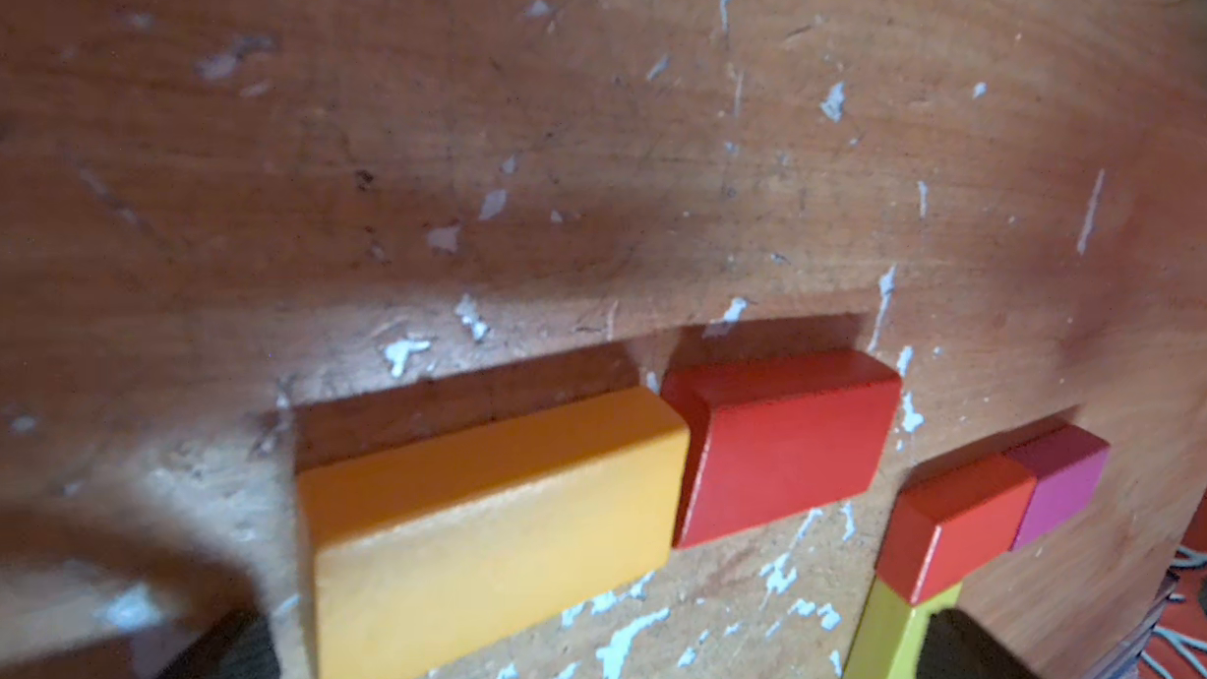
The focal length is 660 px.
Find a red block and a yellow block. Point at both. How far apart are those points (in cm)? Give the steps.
Red block: pixel (789, 423), depth ~ 12.9 cm
Yellow block: pixel (460, 534), depth ~ 9.0 cm
Difference across the image ~ 5.7 cm
Depth difference = 12.9 - 9.0 = 3.9 cm
Total distance = sqrt(difference across the image**2 + depth difference**2) = sqrt(5.7**2 + 3.9**2) = 6.9 cm
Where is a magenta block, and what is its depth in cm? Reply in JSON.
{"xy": [1064, 456], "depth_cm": 24.0}
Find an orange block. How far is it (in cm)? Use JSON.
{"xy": [952, 529], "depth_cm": 19.5}
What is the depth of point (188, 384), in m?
0.080
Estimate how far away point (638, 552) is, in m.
0.112
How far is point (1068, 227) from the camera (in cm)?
20.3
